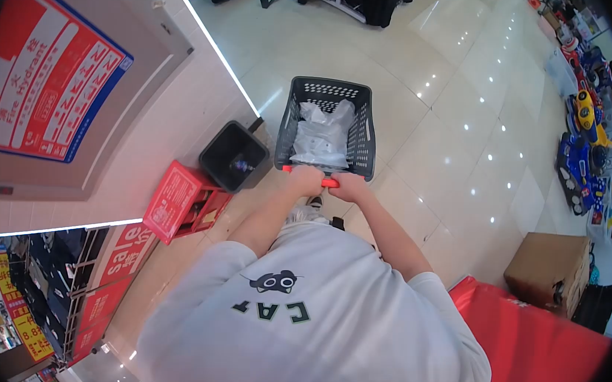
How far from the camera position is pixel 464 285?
1296 millimetres

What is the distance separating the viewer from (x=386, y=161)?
62.68 inches

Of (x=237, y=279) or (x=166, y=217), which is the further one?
(x=166, y=217)

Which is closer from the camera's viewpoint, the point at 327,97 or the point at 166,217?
the point at 166,217

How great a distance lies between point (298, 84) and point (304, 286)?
39.30 inches

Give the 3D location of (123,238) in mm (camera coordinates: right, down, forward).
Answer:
(-951, 256, 888)

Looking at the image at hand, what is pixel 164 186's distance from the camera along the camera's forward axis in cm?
91.2

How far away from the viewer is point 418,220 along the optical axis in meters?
1.509

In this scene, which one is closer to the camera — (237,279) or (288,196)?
(237,279)

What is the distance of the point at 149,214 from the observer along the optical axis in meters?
0.907

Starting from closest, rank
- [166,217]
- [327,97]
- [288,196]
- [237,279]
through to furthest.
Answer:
[237,279]
[288,196]
[166,217]
[327,97]

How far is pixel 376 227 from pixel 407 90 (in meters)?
1.468

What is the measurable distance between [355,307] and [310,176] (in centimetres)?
41.5

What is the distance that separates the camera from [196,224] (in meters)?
1.174

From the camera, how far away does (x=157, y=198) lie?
91.5 cm

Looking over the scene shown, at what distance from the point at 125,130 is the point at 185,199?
0.474m

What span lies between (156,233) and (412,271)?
106.1cm

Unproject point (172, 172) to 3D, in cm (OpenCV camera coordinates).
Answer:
(-61.1, -8.5, 91.1)

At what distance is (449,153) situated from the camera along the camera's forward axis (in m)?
1.459

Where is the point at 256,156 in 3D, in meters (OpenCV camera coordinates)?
(-0.308, -0.214, 1.383)

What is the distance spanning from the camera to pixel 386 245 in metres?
0.432

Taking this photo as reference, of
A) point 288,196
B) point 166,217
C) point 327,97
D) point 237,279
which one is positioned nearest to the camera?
point 237,279

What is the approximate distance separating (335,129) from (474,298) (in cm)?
151.4
